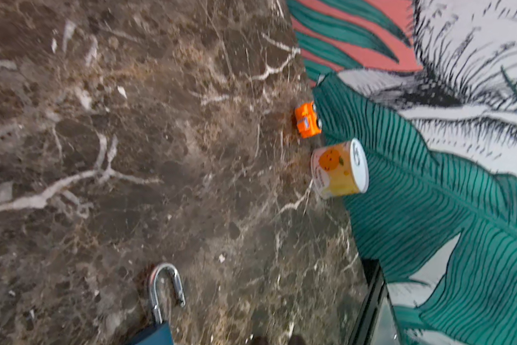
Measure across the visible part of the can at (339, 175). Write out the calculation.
Physical size ≈ 7.2 cm
Edge pixels: (334, 145), (343, 196)
Apparent size = √((343 - 334)² + (196 - 145)²) = 52 px
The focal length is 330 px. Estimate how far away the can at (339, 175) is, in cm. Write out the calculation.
Depth = focal length · physical size / apparent size = 330 · 7.2 / 52 = 45.7 cm
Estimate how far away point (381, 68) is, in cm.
58.4
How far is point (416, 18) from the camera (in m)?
0.540
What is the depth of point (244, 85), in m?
0.394
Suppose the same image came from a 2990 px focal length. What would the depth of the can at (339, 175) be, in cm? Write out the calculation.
Depth = focal length · physical size / apparent size = 2990 · 7.2 / 52 = 414.0 cm
